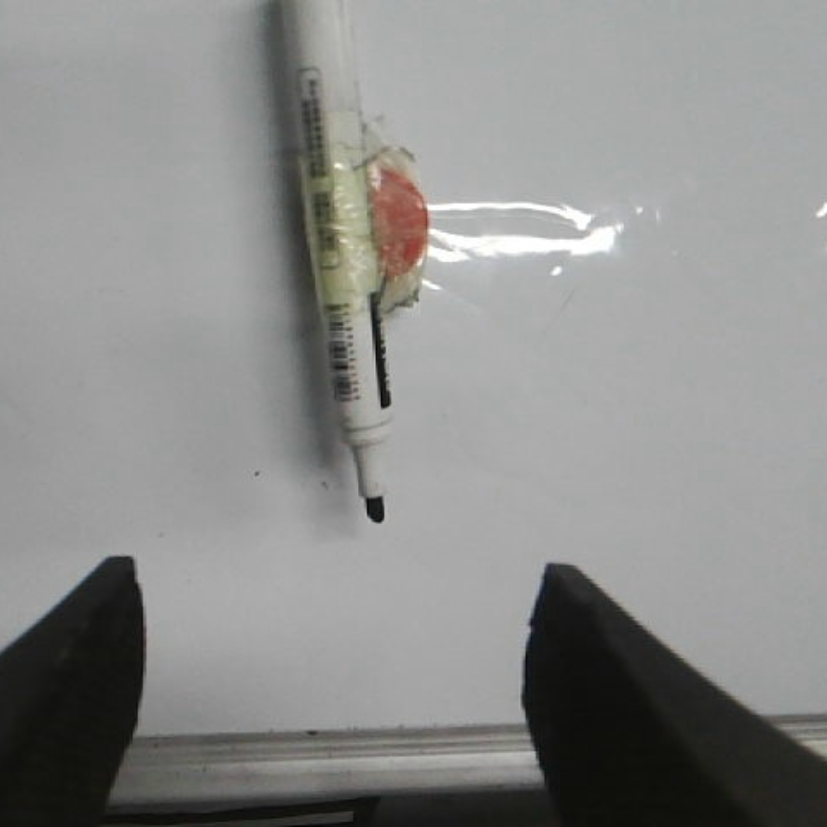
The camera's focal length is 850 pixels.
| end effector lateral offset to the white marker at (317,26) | 0.3 cm to the left |
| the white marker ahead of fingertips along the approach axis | 10.9 cm |
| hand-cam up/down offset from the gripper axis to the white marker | 7.9 cm up |
